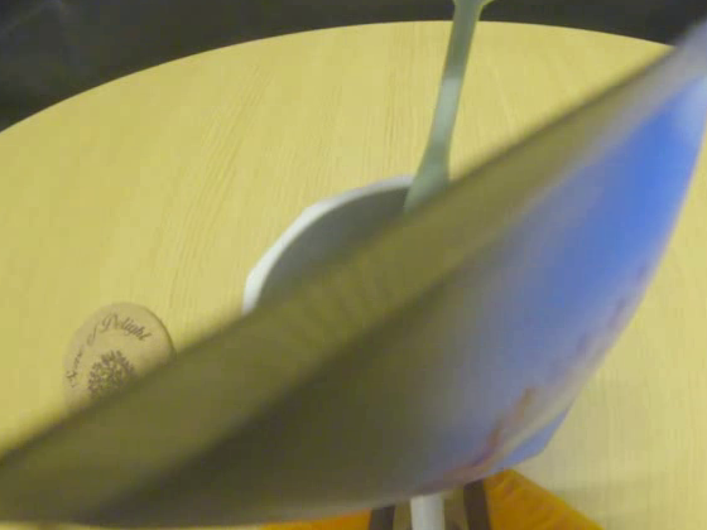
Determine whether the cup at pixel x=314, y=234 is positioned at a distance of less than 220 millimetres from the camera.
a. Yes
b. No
a. Yes
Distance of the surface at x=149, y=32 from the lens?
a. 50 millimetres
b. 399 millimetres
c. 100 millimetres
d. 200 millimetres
b. 399 millimetres
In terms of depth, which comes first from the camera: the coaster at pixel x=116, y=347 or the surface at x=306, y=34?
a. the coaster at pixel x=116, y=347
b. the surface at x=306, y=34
a. the coaster at pixel x=116, y=347
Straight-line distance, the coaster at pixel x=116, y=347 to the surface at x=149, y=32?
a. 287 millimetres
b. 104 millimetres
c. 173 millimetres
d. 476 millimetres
d. 476 millimetres
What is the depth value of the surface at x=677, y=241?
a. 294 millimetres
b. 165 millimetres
b. 165 millimetres
